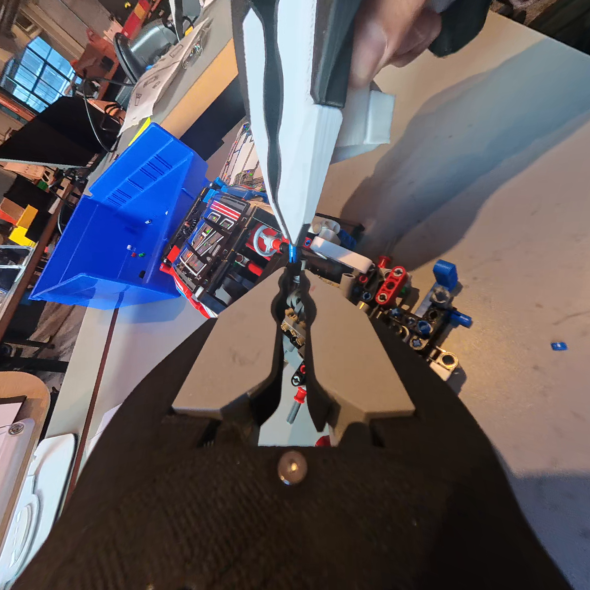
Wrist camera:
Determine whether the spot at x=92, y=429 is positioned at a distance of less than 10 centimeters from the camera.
No
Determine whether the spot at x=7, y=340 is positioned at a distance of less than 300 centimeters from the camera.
Yes
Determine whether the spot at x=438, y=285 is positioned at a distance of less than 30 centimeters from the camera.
Yes
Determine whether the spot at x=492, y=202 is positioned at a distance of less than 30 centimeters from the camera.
Yes
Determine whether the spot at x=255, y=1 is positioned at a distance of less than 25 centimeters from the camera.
Yes
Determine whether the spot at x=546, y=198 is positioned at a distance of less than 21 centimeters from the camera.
Yes
